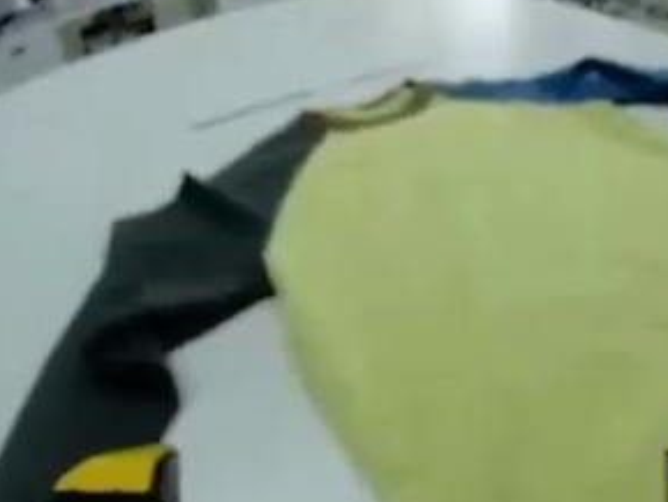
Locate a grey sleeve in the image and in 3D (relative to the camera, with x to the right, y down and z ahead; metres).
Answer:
[135, 329], at (-0.103, 0.039, 0.236)

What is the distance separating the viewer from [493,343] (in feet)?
0.713

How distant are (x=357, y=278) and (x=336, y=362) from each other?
5.5cm

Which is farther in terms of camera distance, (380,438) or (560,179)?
(560,179)

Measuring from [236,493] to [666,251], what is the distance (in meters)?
0.266

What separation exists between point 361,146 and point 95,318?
23.0 centimetres

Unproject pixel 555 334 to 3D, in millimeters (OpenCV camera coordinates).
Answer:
(105, 40, 215)

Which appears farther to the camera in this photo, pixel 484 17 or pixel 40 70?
pixel 40 70

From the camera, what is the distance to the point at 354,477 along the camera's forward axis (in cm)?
17.9

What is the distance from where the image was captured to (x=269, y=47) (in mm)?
665

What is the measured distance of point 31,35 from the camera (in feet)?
5.663

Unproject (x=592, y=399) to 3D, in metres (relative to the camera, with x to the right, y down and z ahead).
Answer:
(0.110, 0.065, 0.184)

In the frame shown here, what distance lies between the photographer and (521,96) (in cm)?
42.7

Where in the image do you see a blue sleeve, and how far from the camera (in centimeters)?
(585,82), 42.8 centimeters

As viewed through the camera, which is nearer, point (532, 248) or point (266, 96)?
point (532, 248)

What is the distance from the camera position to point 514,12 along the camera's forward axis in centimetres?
73.1

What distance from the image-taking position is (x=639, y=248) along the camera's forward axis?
25.0cm

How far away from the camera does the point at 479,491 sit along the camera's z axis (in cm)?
16.4

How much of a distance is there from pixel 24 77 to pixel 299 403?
2265mm
